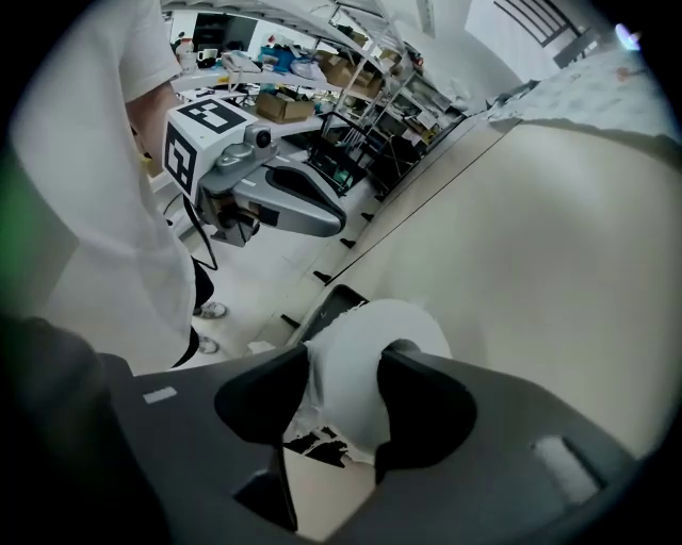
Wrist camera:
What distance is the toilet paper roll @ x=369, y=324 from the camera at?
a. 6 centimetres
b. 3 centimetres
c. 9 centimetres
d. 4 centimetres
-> c
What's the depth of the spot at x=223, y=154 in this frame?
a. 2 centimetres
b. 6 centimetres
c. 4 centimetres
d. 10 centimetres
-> d
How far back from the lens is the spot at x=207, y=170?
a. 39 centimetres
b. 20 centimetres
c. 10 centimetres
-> c
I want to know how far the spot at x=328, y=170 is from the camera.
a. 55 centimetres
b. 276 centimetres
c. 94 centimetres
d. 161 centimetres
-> d
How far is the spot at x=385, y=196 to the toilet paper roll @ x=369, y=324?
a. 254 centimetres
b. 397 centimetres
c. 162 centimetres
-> a
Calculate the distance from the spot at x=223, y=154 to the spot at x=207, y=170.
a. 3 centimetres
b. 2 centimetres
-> b
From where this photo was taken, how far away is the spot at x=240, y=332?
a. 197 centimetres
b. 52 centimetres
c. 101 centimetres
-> c
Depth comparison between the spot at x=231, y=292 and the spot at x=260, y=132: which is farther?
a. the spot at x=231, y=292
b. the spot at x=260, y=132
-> a
